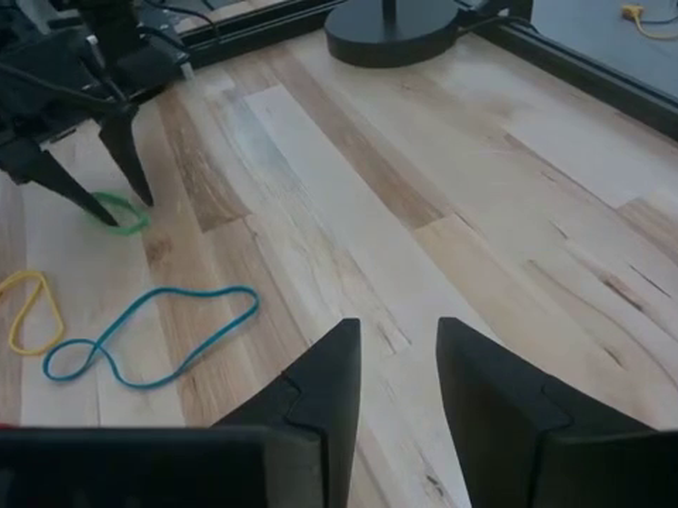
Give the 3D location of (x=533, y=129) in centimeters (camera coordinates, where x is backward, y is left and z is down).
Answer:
(-38.4, -16.5, -10.6)

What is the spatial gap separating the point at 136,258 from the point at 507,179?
285 millimetres

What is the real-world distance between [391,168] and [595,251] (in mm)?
163

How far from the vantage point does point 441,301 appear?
0.28m

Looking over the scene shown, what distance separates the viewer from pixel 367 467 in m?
0.22

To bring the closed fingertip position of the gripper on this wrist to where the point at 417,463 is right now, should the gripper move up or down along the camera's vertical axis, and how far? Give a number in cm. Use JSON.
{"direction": "down", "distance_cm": 8.2}

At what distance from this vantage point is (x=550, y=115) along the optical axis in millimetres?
395

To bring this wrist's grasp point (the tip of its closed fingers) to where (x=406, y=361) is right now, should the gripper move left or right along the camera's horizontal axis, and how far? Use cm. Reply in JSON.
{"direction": "right", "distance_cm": 2.3}

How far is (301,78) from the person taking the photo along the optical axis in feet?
1.65

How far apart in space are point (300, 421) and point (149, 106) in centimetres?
52.4

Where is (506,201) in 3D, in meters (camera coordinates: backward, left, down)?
(-0.331, -0.122, -0.039)

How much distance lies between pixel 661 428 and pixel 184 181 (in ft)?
1.23

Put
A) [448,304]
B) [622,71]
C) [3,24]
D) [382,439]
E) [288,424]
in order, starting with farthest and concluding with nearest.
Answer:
[622,71], [3,24], [448,304], [382,439], [288,424]

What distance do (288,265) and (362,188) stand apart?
0.09 m

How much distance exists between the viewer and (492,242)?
0.31 meters

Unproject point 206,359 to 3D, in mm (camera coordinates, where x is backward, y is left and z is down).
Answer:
(-278, 78, 63)

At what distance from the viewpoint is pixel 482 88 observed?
1.441 feet

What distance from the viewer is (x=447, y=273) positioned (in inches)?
11.61

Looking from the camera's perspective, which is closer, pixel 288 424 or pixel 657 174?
pixel 288 424

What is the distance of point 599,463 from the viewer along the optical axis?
0.155 feet

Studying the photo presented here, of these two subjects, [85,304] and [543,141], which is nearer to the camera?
[85,304]

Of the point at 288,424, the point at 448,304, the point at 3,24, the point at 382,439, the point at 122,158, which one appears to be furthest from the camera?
the point at 122,158

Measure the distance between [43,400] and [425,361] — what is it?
0.737ft

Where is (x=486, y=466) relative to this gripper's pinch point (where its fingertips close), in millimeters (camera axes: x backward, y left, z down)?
(32, -10, 17)

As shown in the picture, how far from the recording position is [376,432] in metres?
0.23

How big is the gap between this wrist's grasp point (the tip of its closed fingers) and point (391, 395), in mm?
148

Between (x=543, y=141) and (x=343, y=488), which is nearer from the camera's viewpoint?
(x=343, y=488)
